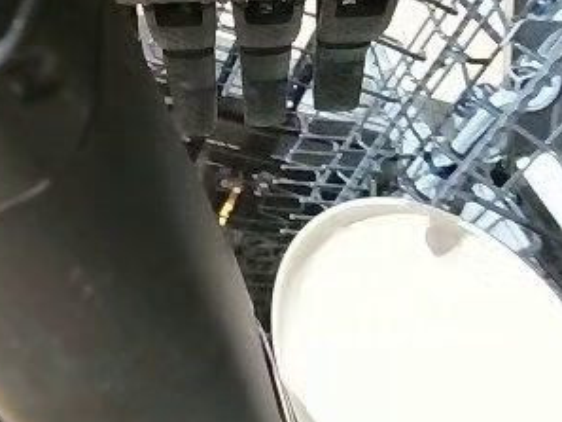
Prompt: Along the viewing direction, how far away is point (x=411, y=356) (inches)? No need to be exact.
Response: 12in

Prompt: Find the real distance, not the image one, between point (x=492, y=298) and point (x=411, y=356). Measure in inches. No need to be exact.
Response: 2in

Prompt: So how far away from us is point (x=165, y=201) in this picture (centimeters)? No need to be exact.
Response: 6cm

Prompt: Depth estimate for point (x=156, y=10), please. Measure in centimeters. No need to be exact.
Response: 12cm

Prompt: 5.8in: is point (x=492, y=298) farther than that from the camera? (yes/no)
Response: yes

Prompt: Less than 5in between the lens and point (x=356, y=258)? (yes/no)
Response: no

